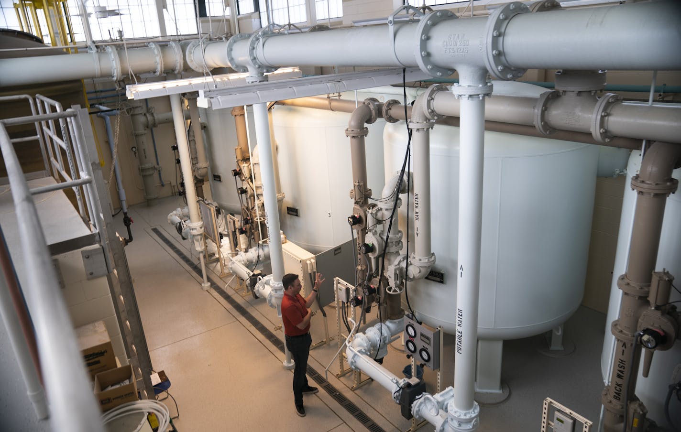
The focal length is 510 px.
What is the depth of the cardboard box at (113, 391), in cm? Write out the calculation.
Endpoints: (95, 394), (135, 380)
True span ≈ 29.1 cm
Span in pixels = √((135 - 95)² + (394 - 380)²) = 42 px
Distance from the camera = focal length · true span / span in pixels = 510 · 29.1 / 42 = 353.4 cm
